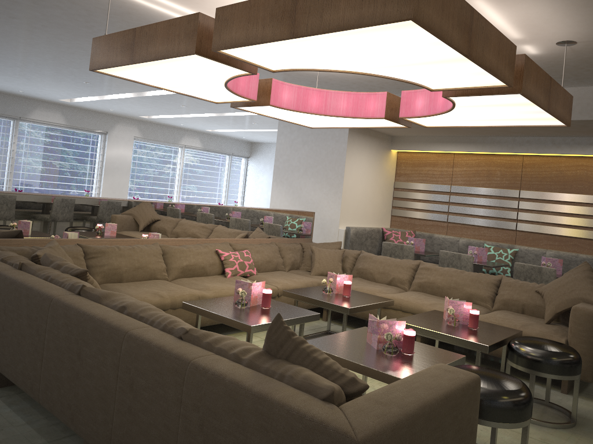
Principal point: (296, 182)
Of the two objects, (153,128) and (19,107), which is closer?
(19,107)

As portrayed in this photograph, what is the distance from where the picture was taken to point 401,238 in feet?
22.7

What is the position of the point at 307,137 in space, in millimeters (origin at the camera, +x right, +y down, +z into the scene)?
(147, -605, 7043)

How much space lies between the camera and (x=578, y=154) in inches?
231

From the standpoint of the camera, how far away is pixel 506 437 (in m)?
2.78

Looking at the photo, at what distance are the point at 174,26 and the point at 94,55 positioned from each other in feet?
2.90

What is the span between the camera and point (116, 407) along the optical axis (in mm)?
1906

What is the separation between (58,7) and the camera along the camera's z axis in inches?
161

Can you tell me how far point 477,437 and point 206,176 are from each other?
11191 millimetres

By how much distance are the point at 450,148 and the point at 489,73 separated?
175 inches

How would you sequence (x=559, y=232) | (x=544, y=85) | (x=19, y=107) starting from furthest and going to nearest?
1. (x=19, y=107)
2. (x=559, y=232)
3. (x=544, y=85)

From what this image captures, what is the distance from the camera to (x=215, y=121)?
407 inches

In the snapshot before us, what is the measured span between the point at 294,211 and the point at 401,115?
217cm

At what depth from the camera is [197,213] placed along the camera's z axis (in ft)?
15.8

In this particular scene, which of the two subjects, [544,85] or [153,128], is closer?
[544,85]

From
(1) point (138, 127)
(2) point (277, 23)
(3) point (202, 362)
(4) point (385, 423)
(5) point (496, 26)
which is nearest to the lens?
(4) point (385, 423)

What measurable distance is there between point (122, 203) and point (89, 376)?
2346 mm

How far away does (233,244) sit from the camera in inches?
195

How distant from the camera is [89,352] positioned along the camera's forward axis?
2.06 m

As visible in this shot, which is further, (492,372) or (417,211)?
(417,211)

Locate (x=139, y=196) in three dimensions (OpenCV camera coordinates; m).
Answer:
(-3.64, 0.34, 11.86)

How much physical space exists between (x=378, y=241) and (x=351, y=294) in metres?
2.79

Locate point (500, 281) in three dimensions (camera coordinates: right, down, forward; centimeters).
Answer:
(180, 88, 451)
